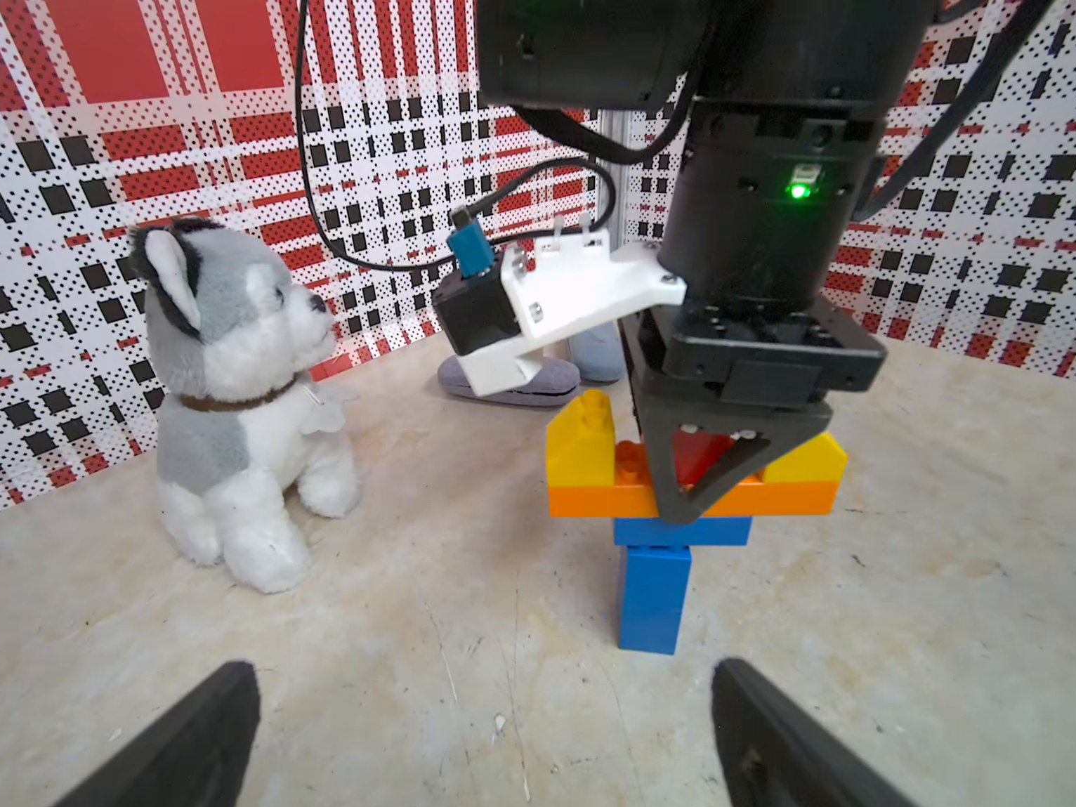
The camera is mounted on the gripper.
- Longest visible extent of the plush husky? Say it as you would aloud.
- two hundred thirty-two millimetres
